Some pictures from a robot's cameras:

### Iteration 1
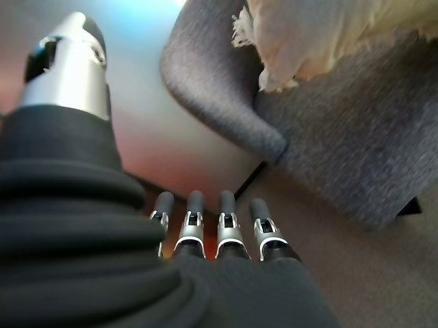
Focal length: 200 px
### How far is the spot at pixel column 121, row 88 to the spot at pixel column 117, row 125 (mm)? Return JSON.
{"answer_mm": 154}

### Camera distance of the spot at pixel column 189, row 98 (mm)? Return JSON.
{"answer_mm": 482}

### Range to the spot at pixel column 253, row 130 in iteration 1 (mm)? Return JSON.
{"answer_mm": 471}


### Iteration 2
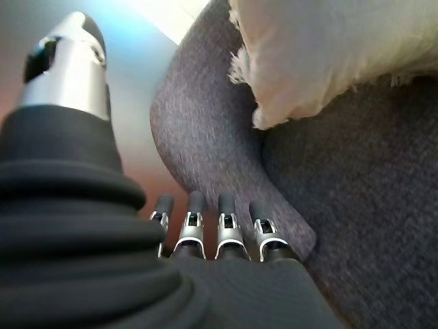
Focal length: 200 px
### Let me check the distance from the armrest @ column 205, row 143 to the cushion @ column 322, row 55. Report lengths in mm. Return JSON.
{"answer_mm": 253}

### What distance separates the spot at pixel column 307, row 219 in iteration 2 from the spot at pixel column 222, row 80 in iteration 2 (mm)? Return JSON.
{"answer_mm": 381}

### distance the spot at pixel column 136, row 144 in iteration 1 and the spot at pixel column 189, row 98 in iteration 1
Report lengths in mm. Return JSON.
{"answer_mm": 542}

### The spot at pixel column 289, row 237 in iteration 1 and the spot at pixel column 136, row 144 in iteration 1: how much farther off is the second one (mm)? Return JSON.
{"answer_mm": 276}

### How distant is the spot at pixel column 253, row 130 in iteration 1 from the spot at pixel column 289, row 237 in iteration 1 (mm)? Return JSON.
{"answer_mm": 410}

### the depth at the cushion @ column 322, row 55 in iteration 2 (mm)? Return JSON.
{"answer_mm": 251}

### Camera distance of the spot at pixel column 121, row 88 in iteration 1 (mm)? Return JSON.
{"answer_mm": 826}

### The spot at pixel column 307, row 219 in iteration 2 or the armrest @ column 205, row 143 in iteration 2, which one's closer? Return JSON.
{"answer": "spot at pixel column 307, row 219 in iteration 2"}

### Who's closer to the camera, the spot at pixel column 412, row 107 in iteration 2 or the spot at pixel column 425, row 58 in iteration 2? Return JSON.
{"answer": "spot at pixel column 425, row 58 in iteration 2"}

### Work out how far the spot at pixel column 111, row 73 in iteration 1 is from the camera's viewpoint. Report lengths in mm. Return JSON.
{"answer_mm": 793}

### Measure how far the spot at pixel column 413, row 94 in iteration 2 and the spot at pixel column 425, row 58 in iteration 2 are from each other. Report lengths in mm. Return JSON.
{"answer_mm": 73}

